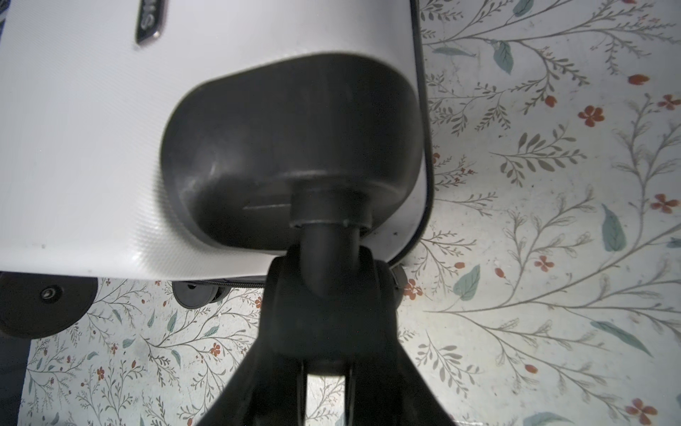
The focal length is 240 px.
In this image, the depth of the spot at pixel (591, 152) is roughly 19.8 cm.
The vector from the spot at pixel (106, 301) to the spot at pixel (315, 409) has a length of 40.0 cm.
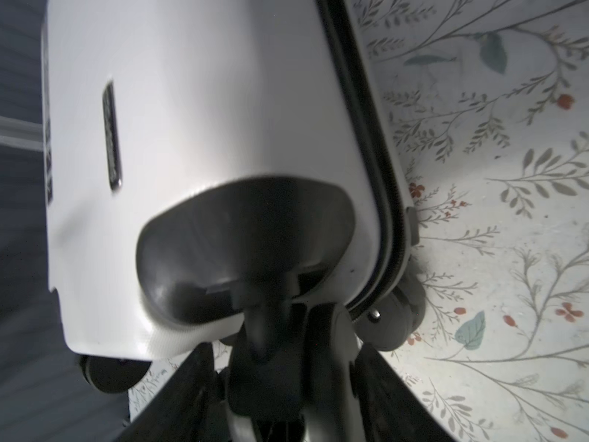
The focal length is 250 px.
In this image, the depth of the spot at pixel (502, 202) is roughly 19.8 cm.
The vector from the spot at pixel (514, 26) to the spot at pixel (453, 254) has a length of 17.0 cm.
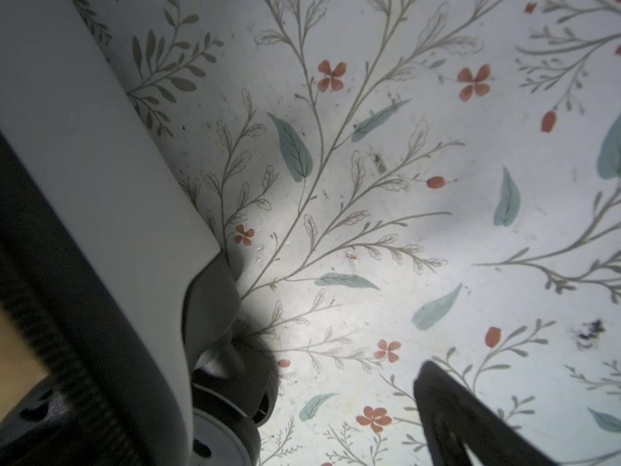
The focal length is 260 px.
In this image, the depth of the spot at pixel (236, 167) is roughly 13.6 cm.
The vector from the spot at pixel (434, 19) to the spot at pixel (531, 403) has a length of 19.1 cm.
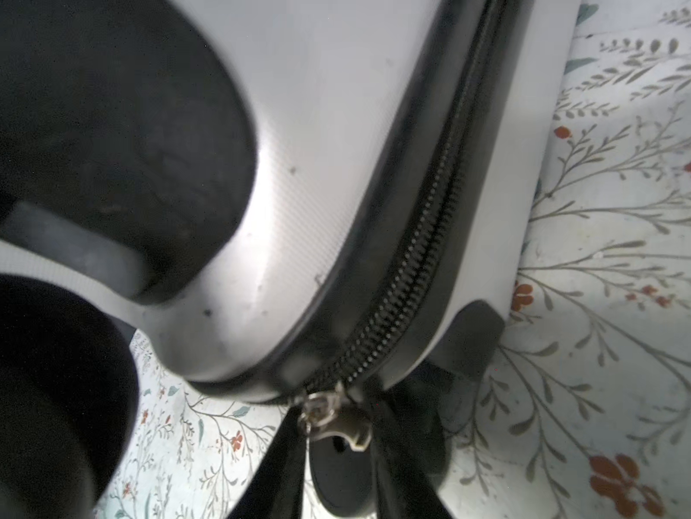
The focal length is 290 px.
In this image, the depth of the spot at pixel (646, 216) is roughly 13.2 cm.
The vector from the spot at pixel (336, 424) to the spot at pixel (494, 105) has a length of 10.1 cm.
